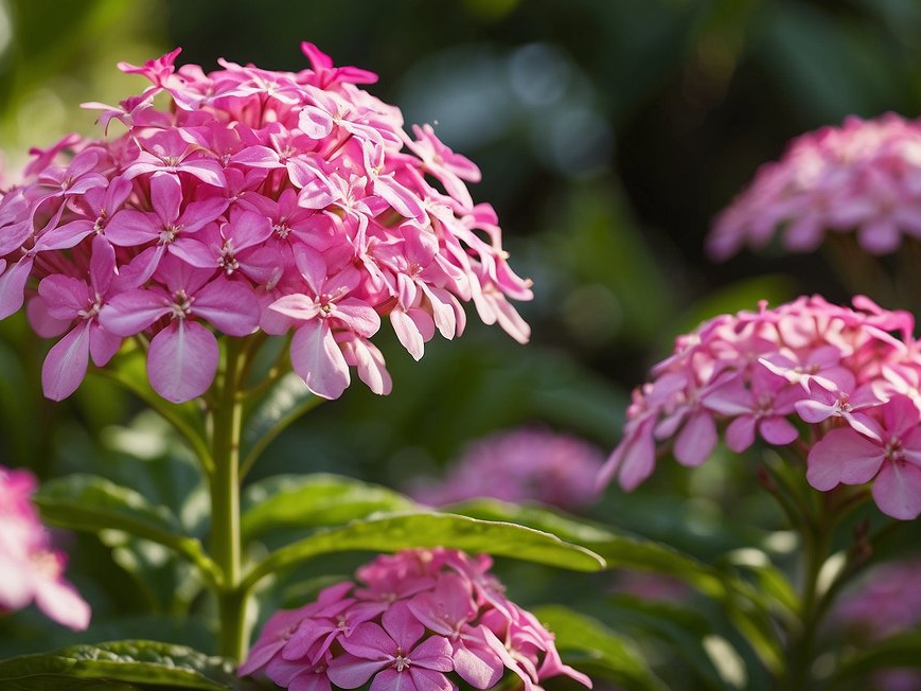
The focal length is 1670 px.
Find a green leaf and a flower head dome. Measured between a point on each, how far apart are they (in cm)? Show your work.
Green leaf: pixel (432, 536), depth ≈ 32.0 cm
Flower head dome: pixel (233, 234), depth ≈ 29.9 cm
Gap across the image ≈ 6.7 cm
Depth gap = 32.0 - 29.9 = 2.1 cm
Straight-line distance = √(gap across the image² + depth gap²) = √(6.7² + 2.1²) = 7.0 cm
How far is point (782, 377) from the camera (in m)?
0.327
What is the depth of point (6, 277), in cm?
30.3
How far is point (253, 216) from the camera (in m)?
0.301
